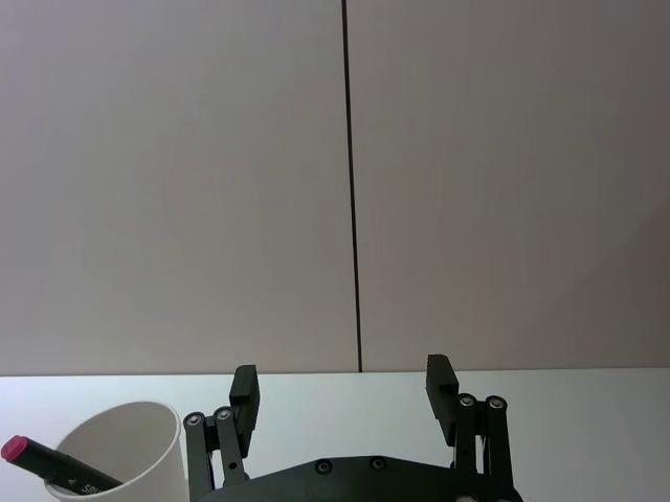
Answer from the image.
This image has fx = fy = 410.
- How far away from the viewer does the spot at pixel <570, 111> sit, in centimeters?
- 38.7 cm
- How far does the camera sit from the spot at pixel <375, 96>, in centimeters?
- 40.0 cm
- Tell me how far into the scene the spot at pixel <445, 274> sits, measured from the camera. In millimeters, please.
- 464 mm
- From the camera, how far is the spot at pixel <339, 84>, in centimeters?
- 39.9 cm
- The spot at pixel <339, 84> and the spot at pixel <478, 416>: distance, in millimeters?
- 337 mm
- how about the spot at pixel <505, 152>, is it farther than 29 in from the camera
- Nope
